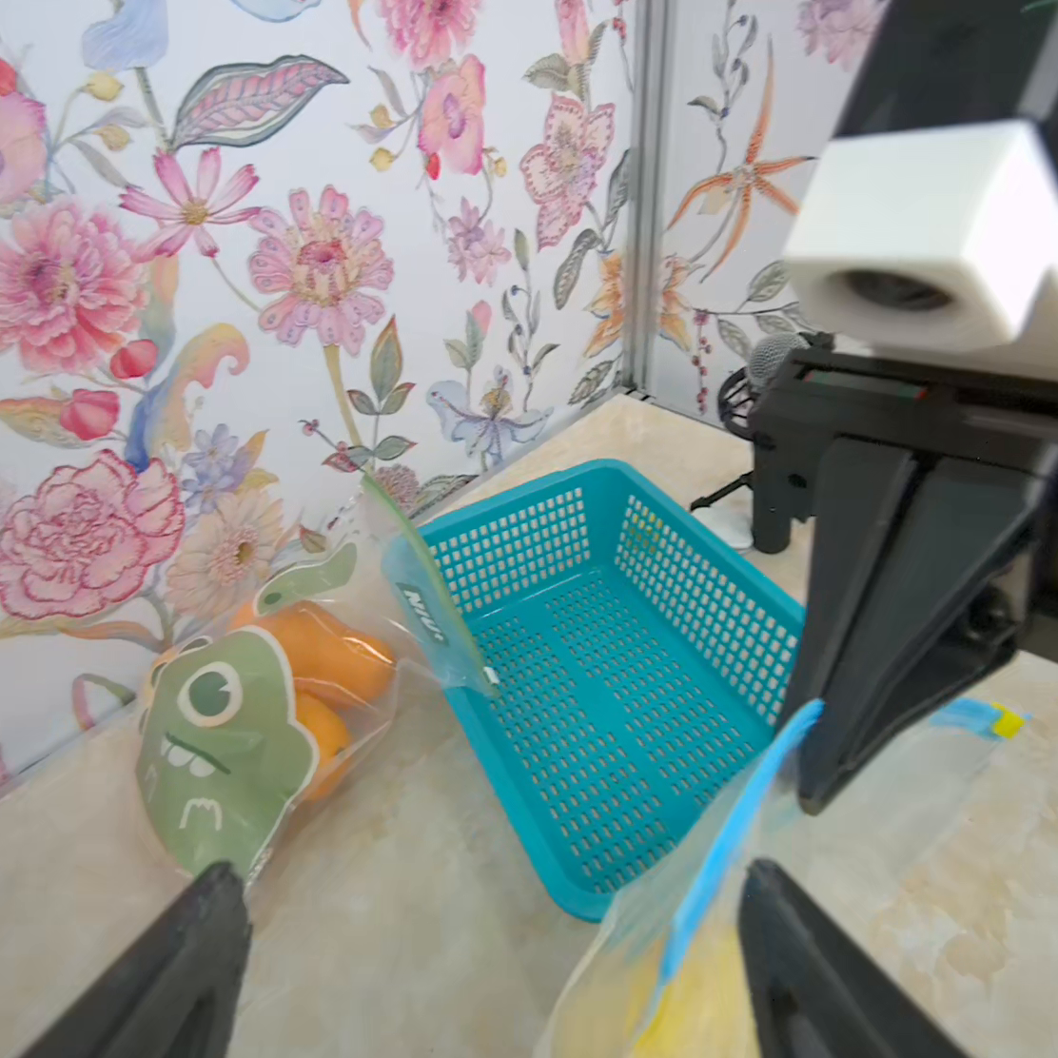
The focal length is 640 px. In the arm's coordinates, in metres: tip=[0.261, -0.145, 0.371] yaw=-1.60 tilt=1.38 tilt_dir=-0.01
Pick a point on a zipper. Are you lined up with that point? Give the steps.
Zipper: at (737, 820)
Spot straight below the gripper: below the picture
Error right in the picture ≈ 0.045 m
Error up in the picture ≈ 0.024 m
Picture right, in the arm's axes = (cos(yaw), sin(yaw)) = (cos(-1.60), sin(-1.60)) = (-0.029, -1.000)
Picture up, in the arm's axes = (-sin(yaw), cos(yaw)) = (1.000, -0.029)
Move = error right * picture right + error up * picture up = 0.045 * (-0.029, -1.000) + 0.024 * (1.000, -0.029) = (0.023, -0.046) m
Goal = tip + move = (0.261, -0.145) + (0.023, -0.046) = (0.284, -0.191) m
Length of the move = sqrt(0.023^2 + (-0.046)^2) = 0.051 m
Lined up (within 0.02 m)? 0.051 >= 0.02, so no
